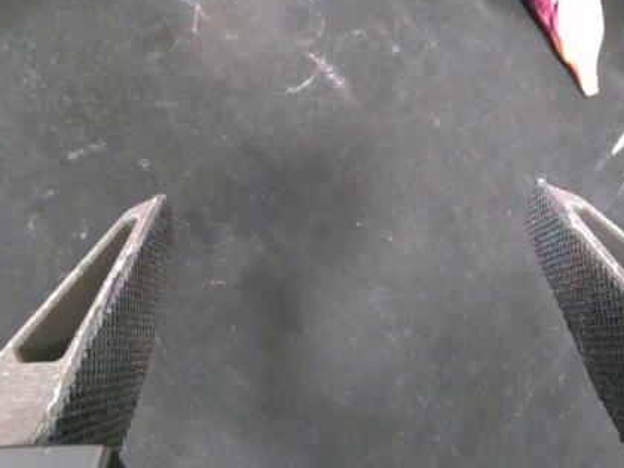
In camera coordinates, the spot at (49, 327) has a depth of 0.08 m.
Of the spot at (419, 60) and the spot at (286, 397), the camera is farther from the spot at (419, 60).
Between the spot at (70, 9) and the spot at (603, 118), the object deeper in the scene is the spot at (603, 118).
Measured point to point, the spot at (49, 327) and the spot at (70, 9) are 0.18 m apart.
